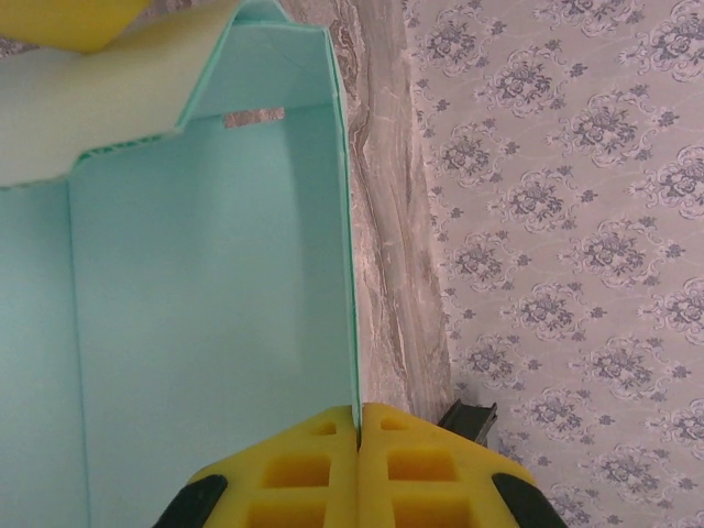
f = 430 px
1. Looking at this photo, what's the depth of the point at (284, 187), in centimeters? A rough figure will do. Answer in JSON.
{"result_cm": 13}
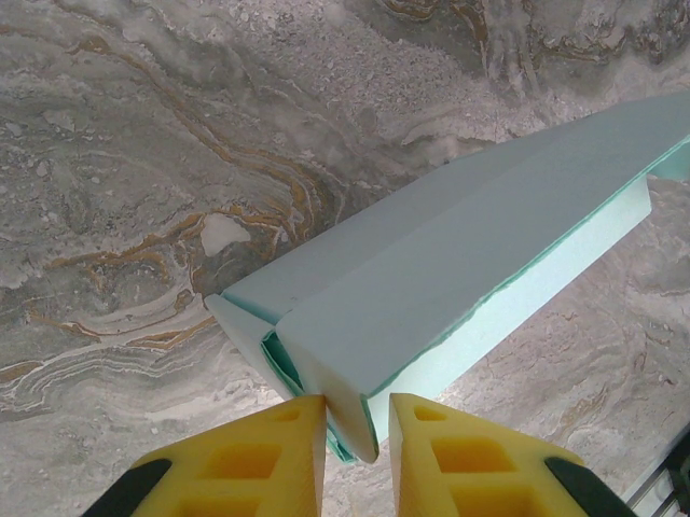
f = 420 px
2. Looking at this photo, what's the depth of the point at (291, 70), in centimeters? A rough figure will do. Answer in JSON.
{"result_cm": 21}
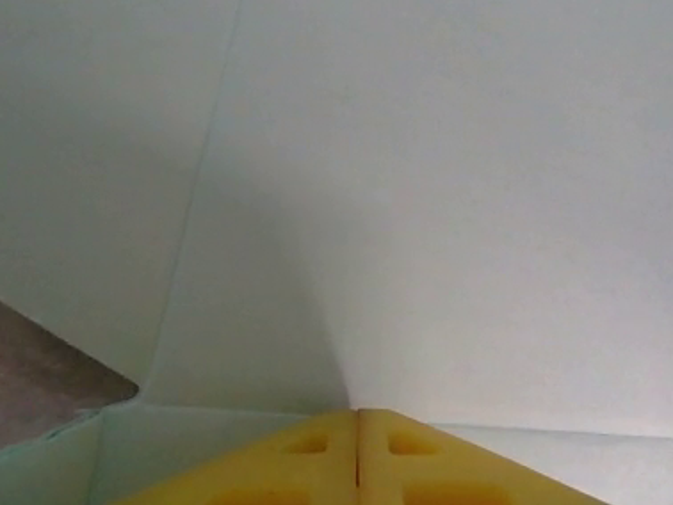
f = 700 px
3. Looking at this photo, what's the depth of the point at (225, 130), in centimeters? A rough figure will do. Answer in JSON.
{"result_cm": 9}
